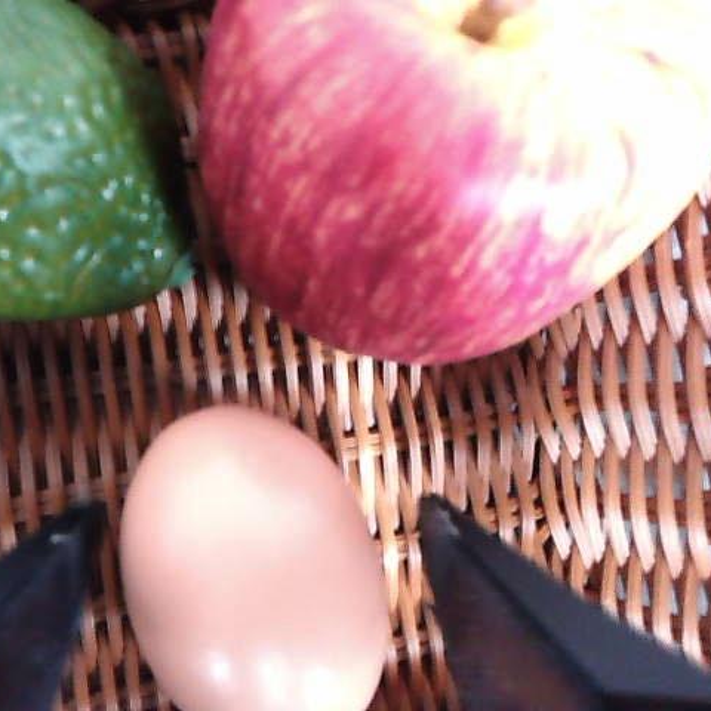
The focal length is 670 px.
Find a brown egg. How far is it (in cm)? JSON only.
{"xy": [251, 566], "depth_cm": 9.9}
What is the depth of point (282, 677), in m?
0.100
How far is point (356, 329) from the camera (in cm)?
9.2
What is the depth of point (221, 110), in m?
0.081
